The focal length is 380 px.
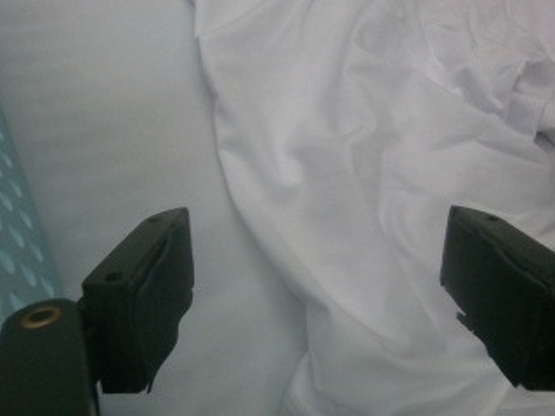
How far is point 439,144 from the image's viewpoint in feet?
0.729

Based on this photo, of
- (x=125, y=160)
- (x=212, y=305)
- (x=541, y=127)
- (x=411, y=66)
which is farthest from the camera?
(x=411, y=66)

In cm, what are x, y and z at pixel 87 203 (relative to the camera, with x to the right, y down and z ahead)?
(-8.9, -0.2, 17.7)

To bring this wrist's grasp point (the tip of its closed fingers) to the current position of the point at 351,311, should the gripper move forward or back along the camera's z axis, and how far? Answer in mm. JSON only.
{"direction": "forward", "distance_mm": 61}

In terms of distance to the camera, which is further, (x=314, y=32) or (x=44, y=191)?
(x=314, y=32)

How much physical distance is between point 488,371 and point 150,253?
17.0 centimetres

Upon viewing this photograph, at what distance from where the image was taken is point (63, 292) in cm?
15.9

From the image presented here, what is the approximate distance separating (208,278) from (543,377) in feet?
0.429

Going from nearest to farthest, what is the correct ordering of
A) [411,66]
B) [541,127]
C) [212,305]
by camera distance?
[212,305], [541,127], [411,66]

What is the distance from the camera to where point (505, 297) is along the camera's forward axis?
0.074 m

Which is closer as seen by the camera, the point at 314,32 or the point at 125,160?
the point at 125,160

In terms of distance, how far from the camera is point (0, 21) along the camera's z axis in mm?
213

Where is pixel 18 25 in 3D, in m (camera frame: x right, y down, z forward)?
(-0.147, -0.104, 0.214)

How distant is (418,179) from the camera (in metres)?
0.210

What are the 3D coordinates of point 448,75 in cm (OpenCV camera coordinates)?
(11.3, -8.8, 24.8)

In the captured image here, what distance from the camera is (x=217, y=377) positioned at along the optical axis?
155 millimetres

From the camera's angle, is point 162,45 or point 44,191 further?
point 162,45

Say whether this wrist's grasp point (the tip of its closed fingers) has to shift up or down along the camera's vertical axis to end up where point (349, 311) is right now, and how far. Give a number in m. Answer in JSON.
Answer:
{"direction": "down", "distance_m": 0.040}

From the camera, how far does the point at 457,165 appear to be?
0.713ft

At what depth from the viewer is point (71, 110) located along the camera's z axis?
0.197 metres

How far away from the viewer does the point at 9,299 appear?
0.094 metres

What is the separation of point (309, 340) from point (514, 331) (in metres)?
0.106

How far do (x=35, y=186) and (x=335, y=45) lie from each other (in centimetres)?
19.0

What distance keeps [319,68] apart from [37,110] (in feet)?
0.523

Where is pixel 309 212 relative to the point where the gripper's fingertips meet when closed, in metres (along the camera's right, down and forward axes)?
(0.006, -0.005, 0.079)

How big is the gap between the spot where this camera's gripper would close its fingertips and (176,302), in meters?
0.047
